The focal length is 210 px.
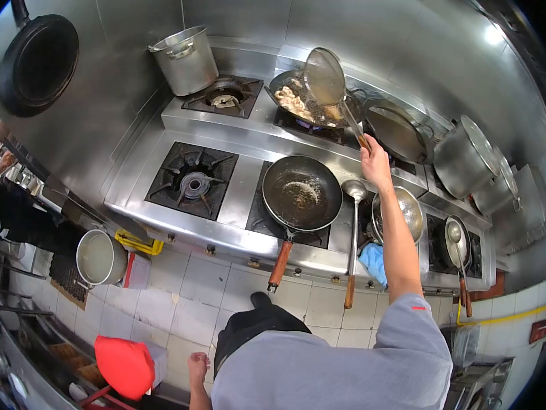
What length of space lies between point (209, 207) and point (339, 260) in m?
0.506

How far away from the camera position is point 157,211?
68.6 cm

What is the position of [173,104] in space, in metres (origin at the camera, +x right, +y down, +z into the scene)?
(-0.431, -0.446, 0.771)

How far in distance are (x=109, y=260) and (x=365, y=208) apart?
46.32 inches

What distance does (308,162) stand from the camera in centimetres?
79.6

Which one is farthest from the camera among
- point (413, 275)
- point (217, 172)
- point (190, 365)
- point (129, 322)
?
point (129, 322)

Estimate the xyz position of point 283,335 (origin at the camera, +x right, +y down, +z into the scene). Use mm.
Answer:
(29, 312, 434)

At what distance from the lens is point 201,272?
1.302m

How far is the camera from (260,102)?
827 millimetres

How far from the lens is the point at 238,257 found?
137.3 cm

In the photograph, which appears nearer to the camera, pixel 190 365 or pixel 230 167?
pixel 190 365

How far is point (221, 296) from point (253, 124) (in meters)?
1.083

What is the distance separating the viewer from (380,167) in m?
0.430

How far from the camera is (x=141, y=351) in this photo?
0.702m

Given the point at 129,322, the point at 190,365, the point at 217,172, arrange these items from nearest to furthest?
the point at 190,365 < the point at 217,172 < the point at 129,322

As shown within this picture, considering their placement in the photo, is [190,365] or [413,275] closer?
[413,275]

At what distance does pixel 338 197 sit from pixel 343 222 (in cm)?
12.5

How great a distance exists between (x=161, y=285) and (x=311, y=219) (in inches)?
44.99

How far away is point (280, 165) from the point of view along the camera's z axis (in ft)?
2.527

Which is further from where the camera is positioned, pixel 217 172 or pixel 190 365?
pixel 217 172

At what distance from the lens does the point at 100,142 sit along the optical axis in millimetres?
591

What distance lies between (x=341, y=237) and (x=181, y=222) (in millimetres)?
592

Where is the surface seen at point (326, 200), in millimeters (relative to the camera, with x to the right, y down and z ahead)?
(201, -18, 767)
